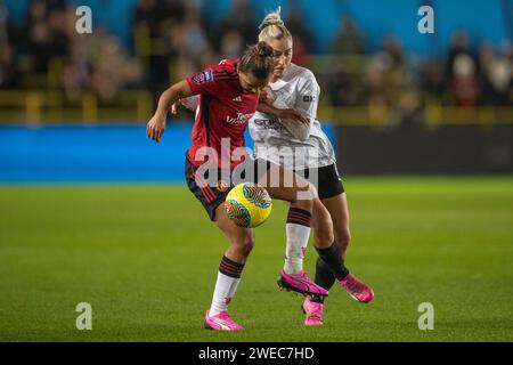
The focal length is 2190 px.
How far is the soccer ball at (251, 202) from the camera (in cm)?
1418.7
